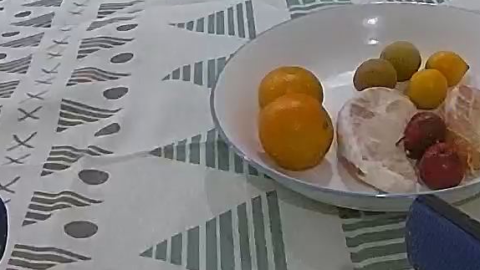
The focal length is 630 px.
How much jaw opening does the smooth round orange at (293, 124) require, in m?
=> About 0.038 m
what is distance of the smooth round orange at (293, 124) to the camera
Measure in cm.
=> About 32.4 cm
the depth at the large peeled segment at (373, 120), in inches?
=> About 13.3 in
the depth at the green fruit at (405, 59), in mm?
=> About 388 mm
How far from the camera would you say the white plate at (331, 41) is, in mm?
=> About 421 mm
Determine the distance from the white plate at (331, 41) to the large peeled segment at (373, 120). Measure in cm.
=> About 9.4 cm
